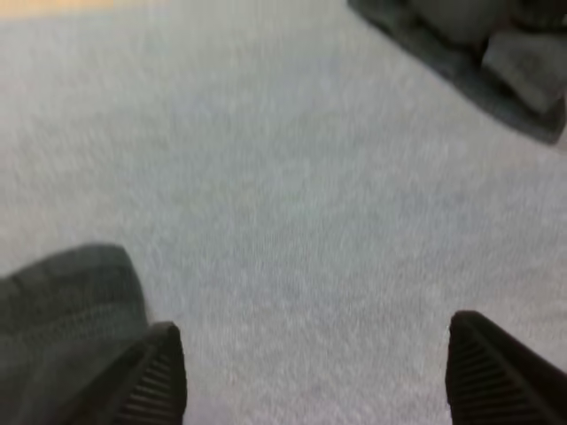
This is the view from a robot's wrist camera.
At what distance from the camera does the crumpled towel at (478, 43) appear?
56.6 centimeters
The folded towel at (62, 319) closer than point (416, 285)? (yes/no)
Yes
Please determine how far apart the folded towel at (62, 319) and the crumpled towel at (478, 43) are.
47.3 centimeters
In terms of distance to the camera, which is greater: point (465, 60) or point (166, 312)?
Point (465, 60)
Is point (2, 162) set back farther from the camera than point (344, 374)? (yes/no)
Yes
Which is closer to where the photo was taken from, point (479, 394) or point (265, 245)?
Point (479, 394)
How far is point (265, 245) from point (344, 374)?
12.2 centimeters
